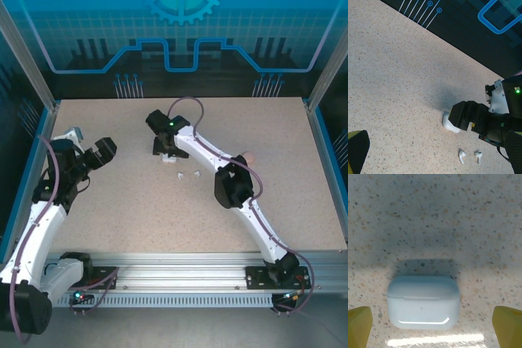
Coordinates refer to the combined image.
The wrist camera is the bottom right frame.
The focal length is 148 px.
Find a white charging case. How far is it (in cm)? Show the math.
Pixel: (423, 302)
Edges: (387, 301), (460, 303)
Span in pixels = sqrt((460 - 387)^2 + (303 - 301)^2) = 73 px
Actual span ≈ 5.8 cm
Depth = focal length * actual span / span in pixels = 148 * 5.8 / 73 = 11.8 cm
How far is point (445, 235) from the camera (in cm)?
12.7
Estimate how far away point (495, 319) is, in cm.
9.0
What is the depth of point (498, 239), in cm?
12.5
